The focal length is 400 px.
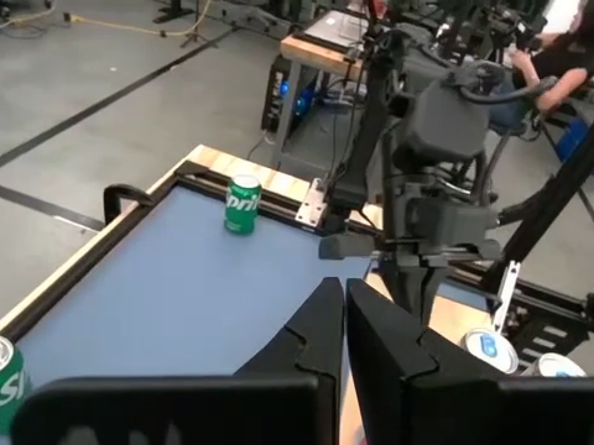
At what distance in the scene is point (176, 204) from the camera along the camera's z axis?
2.733 feet

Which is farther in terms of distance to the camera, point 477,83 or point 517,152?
point 517,152

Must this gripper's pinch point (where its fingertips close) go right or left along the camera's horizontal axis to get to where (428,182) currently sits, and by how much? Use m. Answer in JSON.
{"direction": "right", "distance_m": 0.106}

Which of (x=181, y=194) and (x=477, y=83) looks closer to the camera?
(x=477, y=83)

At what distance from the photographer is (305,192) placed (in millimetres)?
954

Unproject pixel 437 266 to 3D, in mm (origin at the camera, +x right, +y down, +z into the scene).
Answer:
(136, 42, 383)

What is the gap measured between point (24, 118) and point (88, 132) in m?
0.346

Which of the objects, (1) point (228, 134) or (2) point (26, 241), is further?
(1) point (228, 134)

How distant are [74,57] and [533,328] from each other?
129.26 inches

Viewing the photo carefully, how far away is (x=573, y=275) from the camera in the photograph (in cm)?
218.1

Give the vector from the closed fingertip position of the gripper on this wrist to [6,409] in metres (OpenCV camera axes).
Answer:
(-0.331, 0.186, 0.332)

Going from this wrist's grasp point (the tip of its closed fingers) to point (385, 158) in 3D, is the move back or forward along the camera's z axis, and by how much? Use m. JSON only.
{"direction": "forward", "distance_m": 0.277}

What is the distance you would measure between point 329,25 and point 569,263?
1.914m

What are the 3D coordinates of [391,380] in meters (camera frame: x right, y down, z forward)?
(0.015, 0.026, 0.065)

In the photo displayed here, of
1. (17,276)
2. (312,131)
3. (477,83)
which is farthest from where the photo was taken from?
(312,131)

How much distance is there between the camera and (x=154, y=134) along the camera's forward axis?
242.6cm

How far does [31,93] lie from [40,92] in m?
0.049

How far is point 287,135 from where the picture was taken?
220.9 cm

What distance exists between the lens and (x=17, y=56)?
2.736m

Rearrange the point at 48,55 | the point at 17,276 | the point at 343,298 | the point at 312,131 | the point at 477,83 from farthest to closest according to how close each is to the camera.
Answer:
1. the point at 48,55
2. the point at 312,131
3. the point at 17,276
4. the point at 477,83
5. the point at 343,298

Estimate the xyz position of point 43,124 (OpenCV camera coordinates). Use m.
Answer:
(-1.407, -0.548, 2.245)

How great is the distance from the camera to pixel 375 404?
0.075m

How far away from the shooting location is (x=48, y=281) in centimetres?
61.2

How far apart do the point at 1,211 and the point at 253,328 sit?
161.6 centimetres

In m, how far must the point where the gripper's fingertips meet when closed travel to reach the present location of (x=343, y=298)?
0.019

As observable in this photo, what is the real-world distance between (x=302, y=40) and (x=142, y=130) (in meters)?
1.141

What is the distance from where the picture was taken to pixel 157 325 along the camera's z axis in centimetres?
62.5
